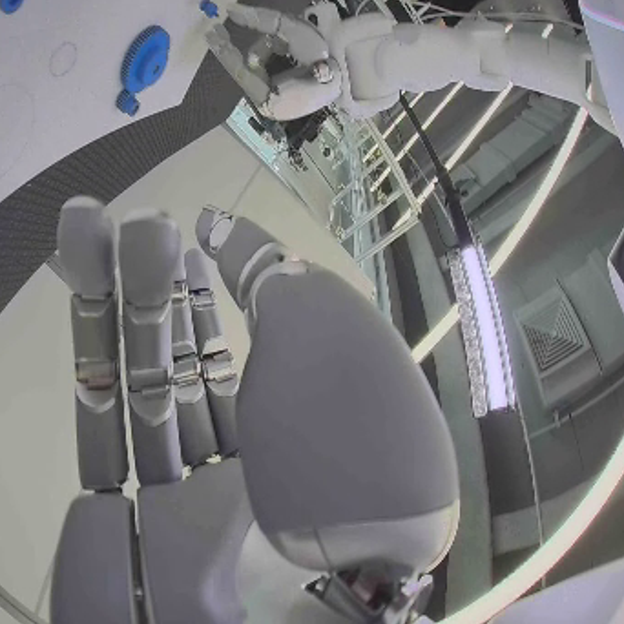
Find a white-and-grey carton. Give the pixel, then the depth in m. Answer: I can't see the white-and-grey carton here.
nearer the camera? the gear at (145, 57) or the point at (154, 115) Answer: the gear at (145, 57)
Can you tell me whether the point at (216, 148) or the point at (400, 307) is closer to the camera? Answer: the point at (216, 148)
